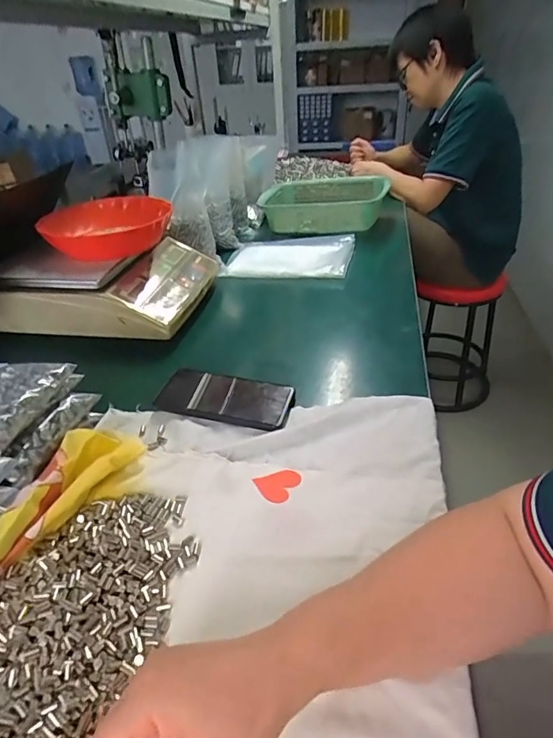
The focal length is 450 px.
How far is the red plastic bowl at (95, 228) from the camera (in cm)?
78.8
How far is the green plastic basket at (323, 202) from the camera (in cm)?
112.0
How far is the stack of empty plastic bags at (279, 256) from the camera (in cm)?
95.4
